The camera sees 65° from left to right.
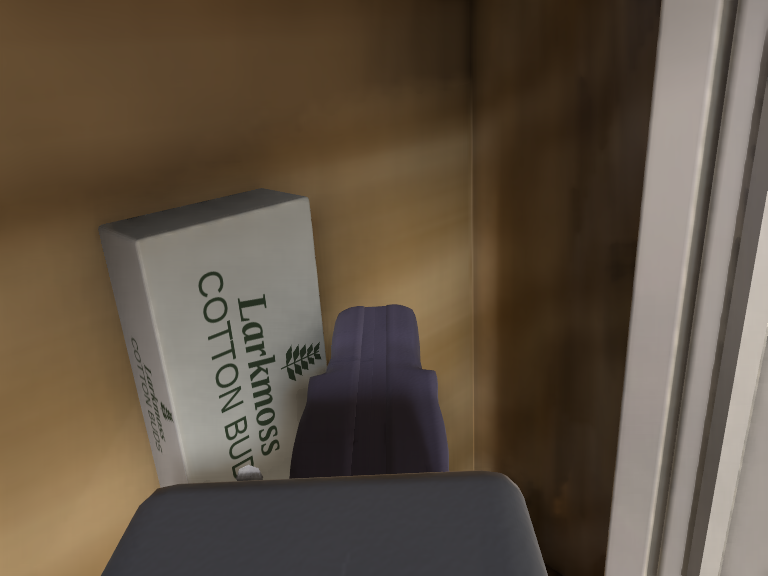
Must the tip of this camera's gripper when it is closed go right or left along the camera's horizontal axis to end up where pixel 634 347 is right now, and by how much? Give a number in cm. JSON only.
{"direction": "right", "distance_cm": 4.8}

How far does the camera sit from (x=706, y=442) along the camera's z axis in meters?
0.107

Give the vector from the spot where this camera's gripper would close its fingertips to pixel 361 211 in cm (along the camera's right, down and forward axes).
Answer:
(-0.5, -3.7, 2.5)

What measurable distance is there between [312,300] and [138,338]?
4.3 centimetres

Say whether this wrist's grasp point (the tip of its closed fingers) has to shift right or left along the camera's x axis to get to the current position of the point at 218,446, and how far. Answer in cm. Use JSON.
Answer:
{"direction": "left", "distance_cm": 3.9}

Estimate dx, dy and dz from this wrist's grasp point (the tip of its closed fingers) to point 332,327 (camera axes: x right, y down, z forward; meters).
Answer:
(-0.015, 0.000, 0.027)

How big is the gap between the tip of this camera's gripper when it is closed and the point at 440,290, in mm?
68

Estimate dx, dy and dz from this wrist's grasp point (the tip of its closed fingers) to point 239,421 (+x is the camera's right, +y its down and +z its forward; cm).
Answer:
(-3.4, 2.1, -1.8)

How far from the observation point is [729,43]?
0.091m

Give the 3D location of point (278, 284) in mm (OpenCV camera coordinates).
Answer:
(-26, -1, 149)

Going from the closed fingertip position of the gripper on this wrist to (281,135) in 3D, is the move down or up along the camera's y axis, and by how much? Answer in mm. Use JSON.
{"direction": "up", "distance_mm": 54}

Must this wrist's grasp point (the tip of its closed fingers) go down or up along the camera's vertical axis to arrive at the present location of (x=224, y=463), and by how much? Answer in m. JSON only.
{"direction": "down", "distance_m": 0.031}

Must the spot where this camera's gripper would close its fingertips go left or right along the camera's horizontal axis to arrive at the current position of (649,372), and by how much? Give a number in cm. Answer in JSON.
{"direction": "right", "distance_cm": 5.1}

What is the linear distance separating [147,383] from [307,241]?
0.169 feet

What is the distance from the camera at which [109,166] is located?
5.31 inches

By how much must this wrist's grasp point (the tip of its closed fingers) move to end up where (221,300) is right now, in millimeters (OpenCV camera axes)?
(-36, -10, -29)

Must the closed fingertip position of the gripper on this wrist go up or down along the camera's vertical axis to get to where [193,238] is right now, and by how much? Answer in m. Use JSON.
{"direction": "up", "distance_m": 0.023}

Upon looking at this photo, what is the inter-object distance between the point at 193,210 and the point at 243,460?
0.064m

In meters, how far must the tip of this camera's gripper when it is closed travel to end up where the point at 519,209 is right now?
0.082

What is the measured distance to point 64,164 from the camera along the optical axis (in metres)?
0.128
